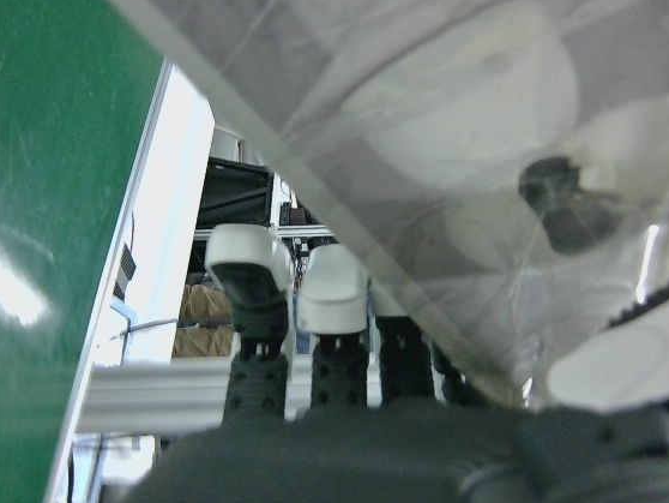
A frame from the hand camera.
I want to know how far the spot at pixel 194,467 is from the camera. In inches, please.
Approximately 3.6 inches.
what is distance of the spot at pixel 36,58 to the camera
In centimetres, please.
Approximately 32.8 centimetres.
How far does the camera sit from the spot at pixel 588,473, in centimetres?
It's 7.5 centimetres away.
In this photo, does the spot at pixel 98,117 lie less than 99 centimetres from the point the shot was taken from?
Yes
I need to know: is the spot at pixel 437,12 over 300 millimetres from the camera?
No
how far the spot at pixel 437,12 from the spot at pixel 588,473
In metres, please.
~0.105 metres
